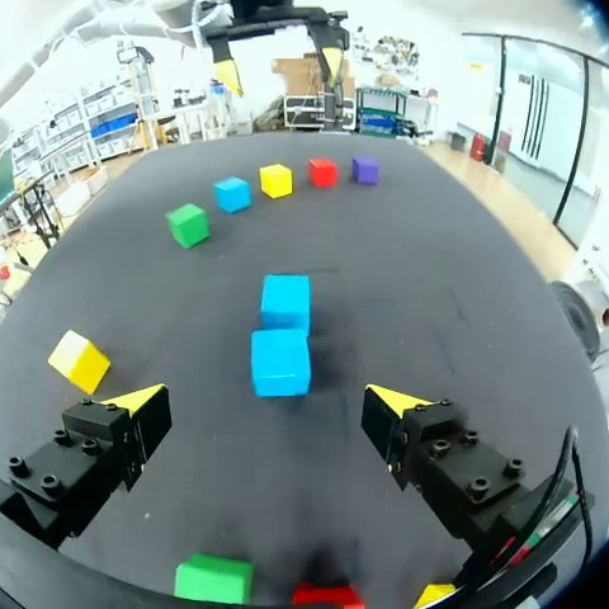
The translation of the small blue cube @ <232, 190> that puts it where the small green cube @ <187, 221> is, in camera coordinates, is 0.04 m left, 0.05 m down and 0.04 m back.
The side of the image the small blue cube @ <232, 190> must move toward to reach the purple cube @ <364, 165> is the right.
